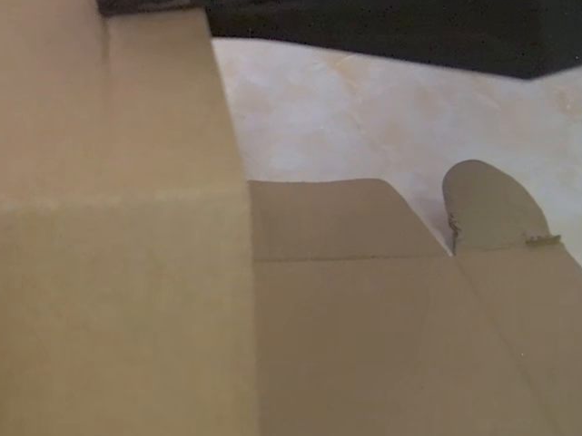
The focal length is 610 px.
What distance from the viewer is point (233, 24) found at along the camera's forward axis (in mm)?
124

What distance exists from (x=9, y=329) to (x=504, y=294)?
0.272 meters

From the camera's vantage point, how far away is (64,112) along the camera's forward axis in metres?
0.098

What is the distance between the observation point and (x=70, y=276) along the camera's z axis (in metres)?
0.081

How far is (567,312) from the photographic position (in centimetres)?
31.8

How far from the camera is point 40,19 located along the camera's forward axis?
12.3cm

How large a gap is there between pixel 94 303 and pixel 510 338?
24.6 cm

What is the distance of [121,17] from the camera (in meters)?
0.124

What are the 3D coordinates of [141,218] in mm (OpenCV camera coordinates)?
(-20, 0, 84)

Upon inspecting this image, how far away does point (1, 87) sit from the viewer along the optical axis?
0.337ft

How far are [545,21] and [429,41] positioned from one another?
0.049ft

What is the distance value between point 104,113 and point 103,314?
0.109ft

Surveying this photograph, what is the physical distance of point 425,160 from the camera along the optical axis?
402 millimetres

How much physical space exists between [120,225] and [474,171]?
32.8cm

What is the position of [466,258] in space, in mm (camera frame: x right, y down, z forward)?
(73, 20, 334)

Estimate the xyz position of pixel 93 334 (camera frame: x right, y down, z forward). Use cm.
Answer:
(-2.7, 1.5, 8.2)

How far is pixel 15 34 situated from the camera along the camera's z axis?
0.386 feet
